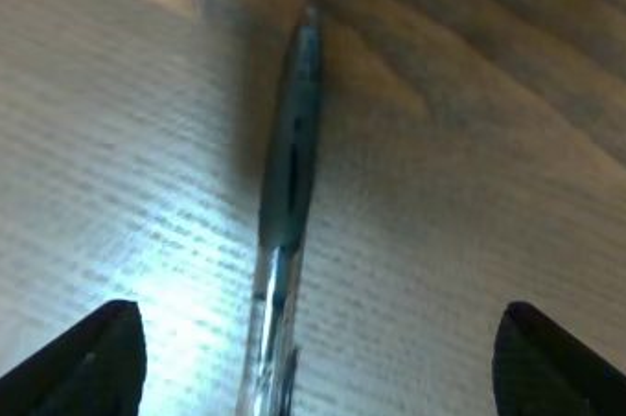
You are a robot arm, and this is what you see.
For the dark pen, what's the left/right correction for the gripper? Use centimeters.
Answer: About 1.1 centimeters to the left, I think.
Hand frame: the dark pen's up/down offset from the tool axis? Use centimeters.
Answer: Should be 5.2 centimeters down.
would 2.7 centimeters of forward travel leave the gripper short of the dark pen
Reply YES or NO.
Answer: YES
